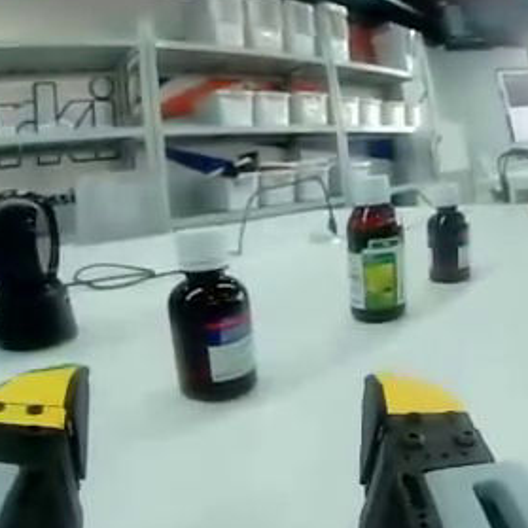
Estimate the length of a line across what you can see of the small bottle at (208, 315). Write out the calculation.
True size: about 4.4 cm
Opposite edges: (171, 319), (248, 311)
Size in the image = sqrt((248 - 171)^2 + (319 - 311)^2) = 77 px
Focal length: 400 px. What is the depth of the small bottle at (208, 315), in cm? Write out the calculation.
Depth = focal length * true size / size in the image = 400 * 4.4 / 77 = 22.9 cm
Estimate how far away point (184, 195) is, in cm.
290.6
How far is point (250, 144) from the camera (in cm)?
300.8
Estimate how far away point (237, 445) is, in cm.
16.4
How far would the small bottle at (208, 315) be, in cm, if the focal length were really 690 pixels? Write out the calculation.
Depth = focal length * true size / size in the image = 690 * 4.4 / 77 = 39.4 cm
